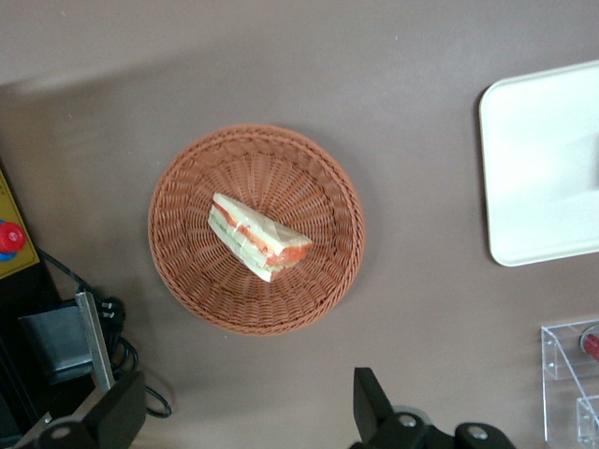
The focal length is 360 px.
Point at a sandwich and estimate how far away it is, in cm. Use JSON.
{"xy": [257, 238], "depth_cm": 46.8}
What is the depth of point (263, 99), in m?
0.505
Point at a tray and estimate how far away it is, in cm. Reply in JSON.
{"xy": [533, 187], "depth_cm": 51.6}
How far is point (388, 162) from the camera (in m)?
0.518
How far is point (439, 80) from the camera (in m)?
0.494
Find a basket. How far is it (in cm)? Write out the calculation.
Position in the image: (188, 271)
Endpoints: (148, 230), (364, 230)
Apparent span = 364 - 148 = 216 px
Real span: about 29.5 cm
Distance = focal length * real span / apparent span = 360 * 29.5 / 216 = 49.2 cm
